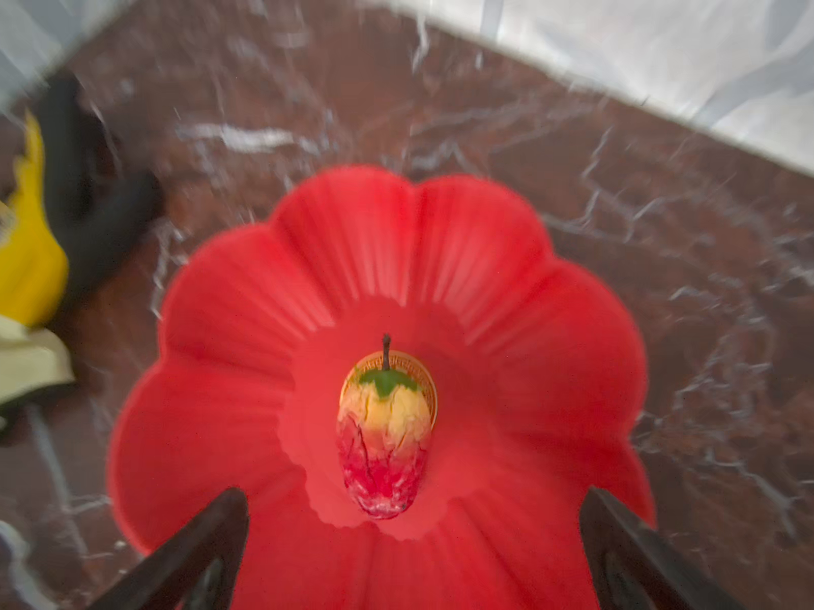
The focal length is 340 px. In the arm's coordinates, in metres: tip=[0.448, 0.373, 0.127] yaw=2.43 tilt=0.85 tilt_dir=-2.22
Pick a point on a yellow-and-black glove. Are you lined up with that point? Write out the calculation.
Yellow-and-black glove: pixel (64, 238)
Where the gripper would land if it went straight down: (417, 481)
Error right in the image ≈ -0.227 m
Error up in the image ≈ 0.134 m
Image right, in the arm's axes = (cos(yaw), sin(yaw)) = (cos(2.43), sin(2.43)) = (-0.757, 0.653)
Image up, in the arm's axes = (-sin(yaw), cos(yaw)) = (-0.653, -0.757)
Move = error right * image right + error up * image up = -0.227 * (-0.757, 0.653) + 0.134 * (-0.653, -0.757) = (0.084, -0.250) m
Target = tip + move = (0.448, 0.373) + (0.084, -0.250) = (0.532, 0.123) m
Length of the move = sqrt(0.084^2 + (-0.250)^2) = 0.264 m
Lined up (within 0.02 m)? 0.264 >= 0.02, so no
